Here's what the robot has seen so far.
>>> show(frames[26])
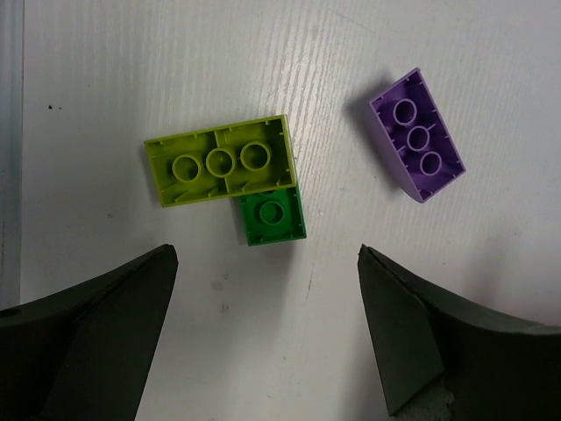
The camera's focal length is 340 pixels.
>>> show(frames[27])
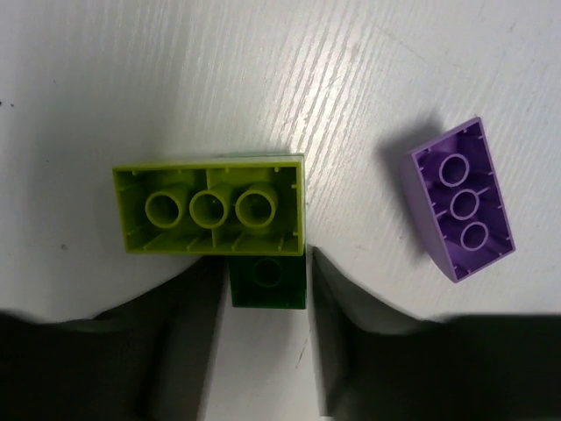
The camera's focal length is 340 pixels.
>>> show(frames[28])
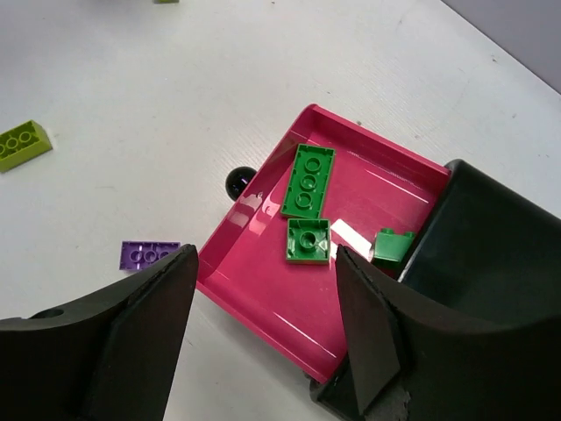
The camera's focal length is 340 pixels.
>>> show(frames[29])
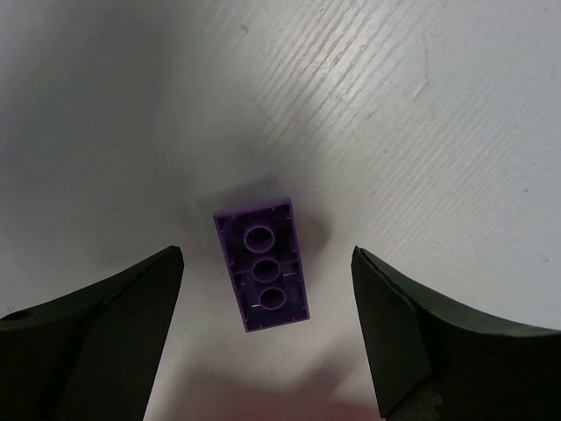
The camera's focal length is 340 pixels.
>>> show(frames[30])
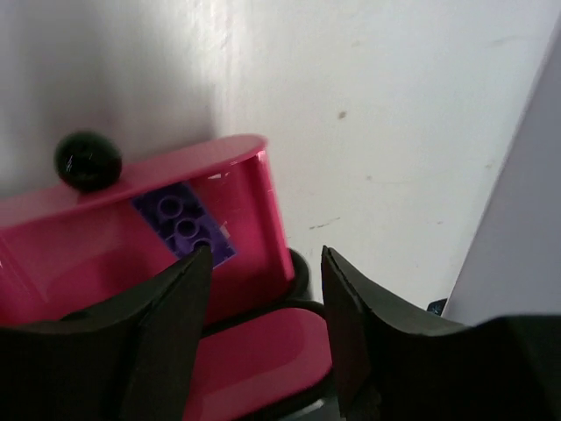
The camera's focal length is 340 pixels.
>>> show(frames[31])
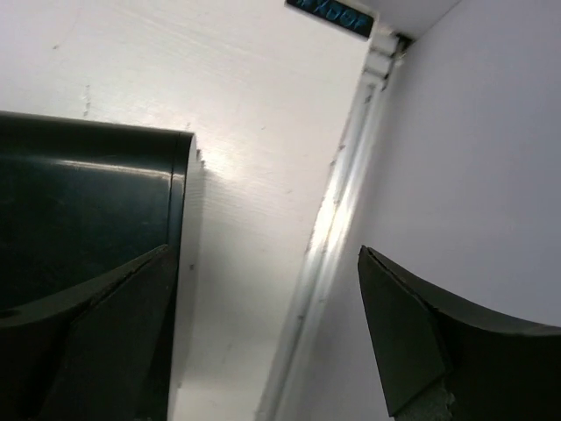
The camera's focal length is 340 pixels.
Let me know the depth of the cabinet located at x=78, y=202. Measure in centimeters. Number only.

19.1

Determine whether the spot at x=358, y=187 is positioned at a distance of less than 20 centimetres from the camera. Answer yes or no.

No.

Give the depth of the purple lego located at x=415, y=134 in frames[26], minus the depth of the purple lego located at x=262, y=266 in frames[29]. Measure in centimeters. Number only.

3.3

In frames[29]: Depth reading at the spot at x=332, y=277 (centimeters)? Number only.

18.2

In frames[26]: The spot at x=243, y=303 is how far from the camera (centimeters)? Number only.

20.2

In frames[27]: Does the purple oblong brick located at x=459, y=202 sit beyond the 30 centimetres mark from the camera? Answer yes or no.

No.

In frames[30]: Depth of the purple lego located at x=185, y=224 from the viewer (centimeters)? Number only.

19.8

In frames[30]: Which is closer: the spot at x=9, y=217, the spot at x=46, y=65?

spot at x=9, y=217

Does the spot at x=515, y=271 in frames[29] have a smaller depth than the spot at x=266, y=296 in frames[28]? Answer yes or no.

Yes.

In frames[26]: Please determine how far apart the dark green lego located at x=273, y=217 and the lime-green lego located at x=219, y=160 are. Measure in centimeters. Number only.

4.1

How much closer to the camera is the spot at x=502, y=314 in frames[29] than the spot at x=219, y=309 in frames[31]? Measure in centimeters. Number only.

17.6

